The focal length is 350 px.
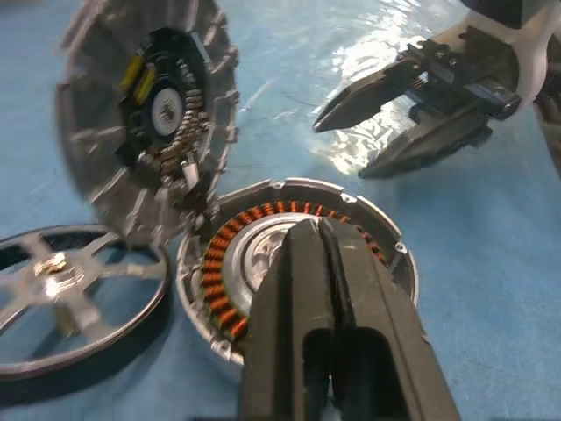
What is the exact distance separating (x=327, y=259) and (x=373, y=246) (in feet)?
0.270

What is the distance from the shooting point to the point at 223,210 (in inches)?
6.06

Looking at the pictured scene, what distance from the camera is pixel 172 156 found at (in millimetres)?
130

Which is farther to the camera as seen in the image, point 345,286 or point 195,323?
point 195,323

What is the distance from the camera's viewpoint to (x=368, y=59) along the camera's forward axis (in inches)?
14.62

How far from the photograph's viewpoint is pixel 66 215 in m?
0.188

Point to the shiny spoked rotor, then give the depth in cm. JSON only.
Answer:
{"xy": [70, 293], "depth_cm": 13.0}

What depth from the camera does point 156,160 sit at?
12.3 centimetres

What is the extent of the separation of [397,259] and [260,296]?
0.344ft

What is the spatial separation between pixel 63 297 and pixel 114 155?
0.207 ft

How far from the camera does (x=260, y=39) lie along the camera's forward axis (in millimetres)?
390

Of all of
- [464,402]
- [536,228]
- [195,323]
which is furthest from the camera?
[536,228]

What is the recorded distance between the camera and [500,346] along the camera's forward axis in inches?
6.17

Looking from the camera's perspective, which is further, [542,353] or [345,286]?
[542,353]

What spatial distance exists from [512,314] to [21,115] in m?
0.340

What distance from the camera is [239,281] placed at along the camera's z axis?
0.425 feet

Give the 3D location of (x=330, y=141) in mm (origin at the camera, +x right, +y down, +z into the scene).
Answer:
(37, -52, 257)

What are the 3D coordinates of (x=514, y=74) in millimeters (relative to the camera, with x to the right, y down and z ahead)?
(130, -77, 190)
